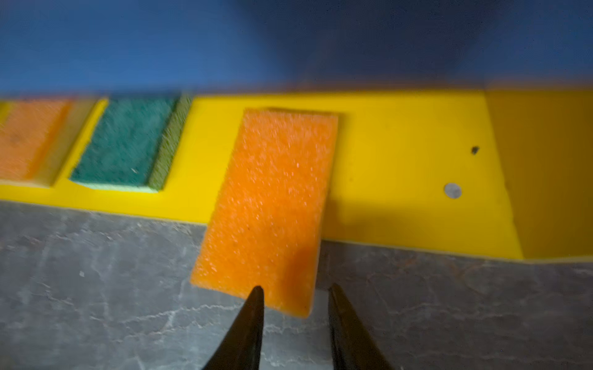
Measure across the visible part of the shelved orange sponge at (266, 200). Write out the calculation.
Physical size ≈ 6.7 cm
Opposite edges: (221, 186), (321, 217)
Apparent size = √((321 - 221)² + (217 - 186)²) = 105 px
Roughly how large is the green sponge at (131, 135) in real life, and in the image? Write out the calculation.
Physical size ≈ 7.4 cm
Opposite edges: (114, 189), (144, 99)
Apparent size = √((144 - 114)² + (189 - 99)²) = 95 px
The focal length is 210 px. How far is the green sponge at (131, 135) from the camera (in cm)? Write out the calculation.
Distance = focal length · physical size / apparent size = 210 · 7.4 / 95 = 16.4 cm
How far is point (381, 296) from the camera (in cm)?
12.8
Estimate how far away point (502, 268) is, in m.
0.123
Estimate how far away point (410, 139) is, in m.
0.147
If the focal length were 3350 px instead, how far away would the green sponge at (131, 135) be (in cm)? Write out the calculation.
Distance = focal length · physical size / apparent size = 3350 · 7.4 / 95 = 260.9 cm
